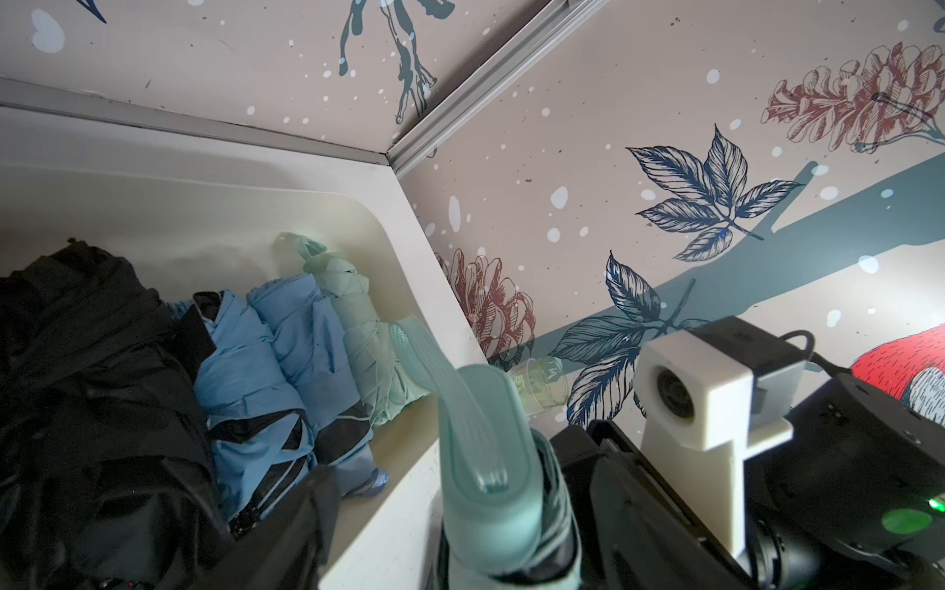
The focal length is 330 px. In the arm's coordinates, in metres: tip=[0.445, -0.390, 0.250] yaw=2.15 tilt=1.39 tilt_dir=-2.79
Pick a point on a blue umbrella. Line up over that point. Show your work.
Blue umbrella: at (265, 368)
Going straight down, the gripper lands at: (187, 563)
Gap right in the picture ≈ -0.013 m (measured parallel to the ground, though from here the point appears right of the landing spot)
Gap up in the picture ≈ 0.098 m
Picture right, in the arm's axes = (cos(yaw), sin(yaw)) = (cos(2.15), sin(2.15)) = (-0.547, 0.837)
Picture up, in the arm's axes = (-sin(yaw), cos(yaw)) = (-0.837, -0.547)
Move = gap right × picture right + gap up × picture up = -0.013 × (-0.547, 0.837) + 0.098 × (-0.837, -0.547) = (-0.075, -0.064) m
Target = tip + move = (0.445, -0.390) + (-0.075, -0.064) = (0.370, -0.454) m
Distance to move = √((-0.075)² + (-0.064)²) = 0.099 m
Lined up already (within 0.02 m)? 0.099 ≥ 0.02, so no
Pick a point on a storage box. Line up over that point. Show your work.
Storage box: at (204, 219)
Going straight down, the gripper lands at: (187, 563)
Gap right in the picture ≈ -0.099 m (measured parallel to the ground, though from here the point appears right of the landing spot)
Gap up in the picture ≈ 0.194 m
Picture right, in the arm's axes = (cos(yaw), sin(yaw)) = (cos(2.15), sin(2.15)) = (-0.547, 0.837)
Picture up, in the arm's axes = (-sin(yaw), cos(yaw)) = (-0.837, -0.547)
Move = gap right × picture right + gap up × picture up = -0.099 × (-0.547, 0.837) + 0.194 × (-0.837, -0.547) = (-0.108, -0.189) m
Target = tip + move = (0.445, -0.390) + (-0.108, -0.189) = (0.337, -0.579) m
Distance to move = √((-0.108)² + (-0.189)²) = 0.218 m
Lined up already (within 0.02 m)? 0.218 ≥ 0.02, so no
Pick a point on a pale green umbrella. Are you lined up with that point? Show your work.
Pale green umbrella: at (358, 327)
Going straight down, the gripper lands at: (187, 563)
Gap right in the picture ≈ 0.046 m
Gap up in the picture ≈ 0.174 m
Picture right, in the arm's axes = (cos(yaw), sin(yaw)) = (cos(2.15), sin(2.15)) = (-0.547, 0.837)
Picture up, in the arm's axes = (-sin(yaw), cos(yaw)) = (-0.837, -0.547)
Move = gap right × picture right + gap up × picture up = 0.046 × (-0.547, 0.837) + 0.174 × (-0.837, -0.547) = (-0.171, -0.057) m
Target = tip + move = (0.445, -0.390) + (-0.171, -0.057) = (0.274, -0.447) m
Distance to move = √((-0.171)² + (-0.057)²) = 0.180 m
Lined up (within 0.02 m)? 0.180 ≥ 0.02, so no
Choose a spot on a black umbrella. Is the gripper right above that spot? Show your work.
Black umbrella: at (92, 383)
Going straight down, the gripper lands at: (187, 563)
Gap right in the picture ≈ -0.082 m
Gap up in the picture ≈ 0.051 m
Picture right, in the arm's axes = (cos(yaw), sin(yaw)) = (cos(2.15), sin(2.15)) = (-0.547, 0.837)
Picture up, in the arm's axes = (-sin(yaw), cos(yaw)) = (-0.837, -0.547)
Move = gap right × picture right + gap up × picture up = -0.082 × (-0.547, 0.837) + 0.051 × (-0.837, -0.547) = (0.002, -0.097) m
Target = tip + move = (0.445, -0.390) + (0.002, -0.097) = (0.447, -0.487) m
Distance to move = √(0.002² + (-0.097)²) = 0.097 m
Lined up (within 0.02 m)? 0.097 ≥ 0.02, so no
